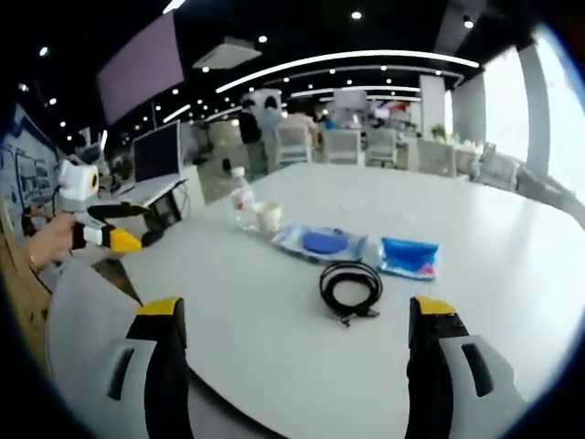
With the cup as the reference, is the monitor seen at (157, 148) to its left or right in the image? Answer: Left.
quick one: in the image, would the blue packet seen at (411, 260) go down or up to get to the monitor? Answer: Up.
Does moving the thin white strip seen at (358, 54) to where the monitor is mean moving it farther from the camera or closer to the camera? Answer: Closer.
